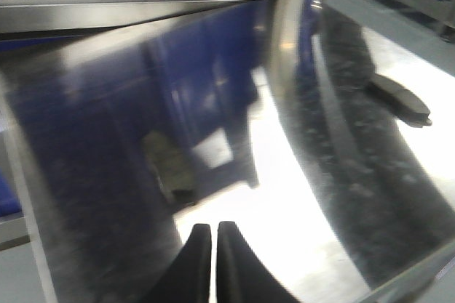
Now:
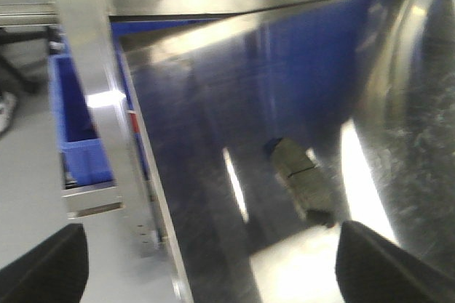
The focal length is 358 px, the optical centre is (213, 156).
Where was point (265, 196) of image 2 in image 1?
[133, 184]
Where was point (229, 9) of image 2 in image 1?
[110, 24]
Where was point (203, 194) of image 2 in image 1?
[71, 189]
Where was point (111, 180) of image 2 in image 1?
[20, 210]
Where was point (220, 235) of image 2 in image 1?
[86, 224]
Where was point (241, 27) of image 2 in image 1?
[122, 39]
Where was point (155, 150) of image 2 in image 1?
[24, 155]
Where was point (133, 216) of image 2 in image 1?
hidden
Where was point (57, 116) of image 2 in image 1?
out of view
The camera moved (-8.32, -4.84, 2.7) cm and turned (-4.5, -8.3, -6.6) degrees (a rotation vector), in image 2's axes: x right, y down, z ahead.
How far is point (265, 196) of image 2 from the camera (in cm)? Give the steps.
Same point in image 1: (133, 184)
Lens distortion: small
Without the rotation = (133, 184) rotated by (4.5, 8.3, 6.6) degrees = (185, 149)
Shift in x = 185 - 265 = -80 px
Pixels from centre = 185 - 213 = -28 px
Depth = (focal length × move right - pixels from centre × move ahead) / shift = (358 × (-8.32) - (-28) × 2.7) / (-80) = (-2978.56 - (-75.6)) / (-80) = -2902.96 / (-80) = 36.3 cm
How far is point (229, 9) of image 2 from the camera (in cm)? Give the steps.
Same point in image 1: (110, 24)
Lens distortion: small
Without the rotation = (110, 24) rotated by (4.5, 8.3, 6.6) degrees = (179, -13)
Shift in x = 179 - 229 = -50 px
Pixels from centre = 179 - 213 = -34 px
Depth = (focal length × move right - pixels from centre × move ahead) / shift = (358 × (-8.32) - (-34) × 2.7) / (-50) = (-2978.56 - (-91.8)) / (-50) = -2886.76 / (-50) = 57.7 cm
